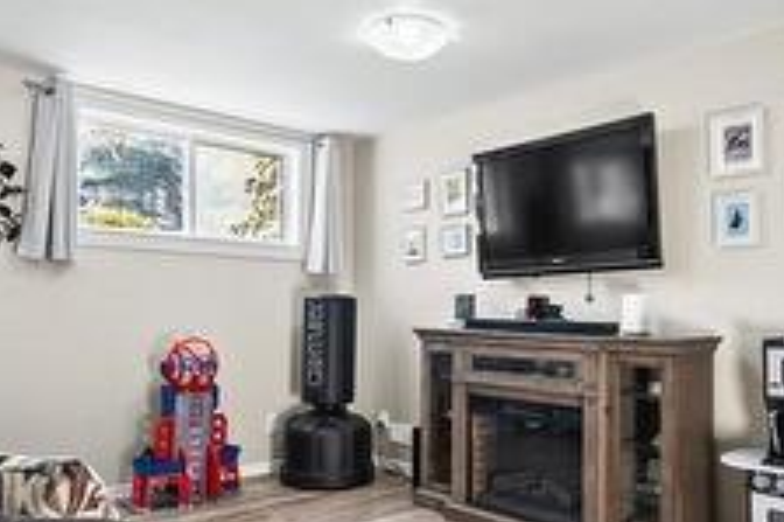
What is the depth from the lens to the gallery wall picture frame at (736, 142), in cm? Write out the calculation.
Edges: (736, 108), (736, 177)
Real size across the line of sight ≈ 29.7 cm
Size in the image = 177 − 108 = 69 px
Focal length ≈ 700 px
Depth = focal length × real size / size in the image = 700 × 29.7 / 69 = 301.3 cm
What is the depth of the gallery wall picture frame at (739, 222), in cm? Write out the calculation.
Edges: (736, 188), (736, 249)
Real size across the line of sight ≈ 26.0 cm
Size in the image = 249 − 188 = 61 px
Depth = focal length × real size / size in the image = 700 × 26.0 / 61 = 298.4 cm
